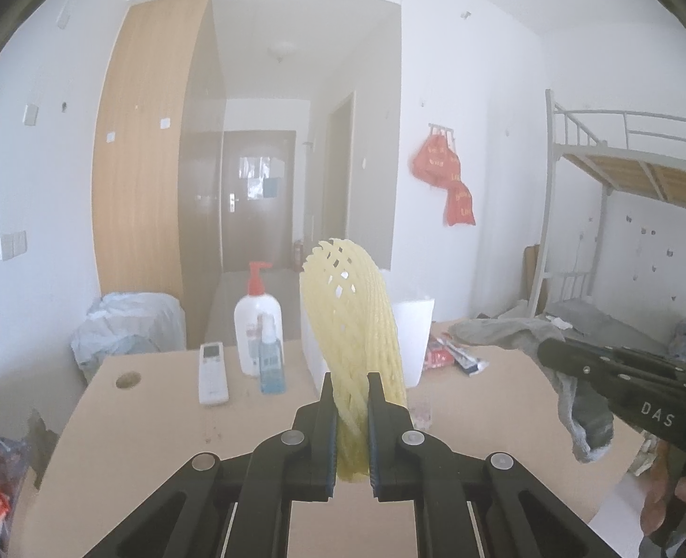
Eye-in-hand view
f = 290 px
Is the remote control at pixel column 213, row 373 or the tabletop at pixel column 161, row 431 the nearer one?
the tabletop
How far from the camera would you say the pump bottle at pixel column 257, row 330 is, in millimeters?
roughly 448 mm
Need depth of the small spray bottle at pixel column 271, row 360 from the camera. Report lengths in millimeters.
roughly 425 mm
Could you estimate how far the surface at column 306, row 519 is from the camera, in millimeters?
roughly 222 mm
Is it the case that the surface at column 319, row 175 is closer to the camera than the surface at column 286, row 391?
no
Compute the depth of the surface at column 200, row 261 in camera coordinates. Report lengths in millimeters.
roughly 2148 mm
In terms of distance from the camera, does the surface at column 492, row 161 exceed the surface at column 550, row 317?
yes
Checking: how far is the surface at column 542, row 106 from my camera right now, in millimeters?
roughly 1837 mm
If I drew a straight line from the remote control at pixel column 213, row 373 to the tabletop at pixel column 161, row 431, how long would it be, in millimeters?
roughly 146 mm
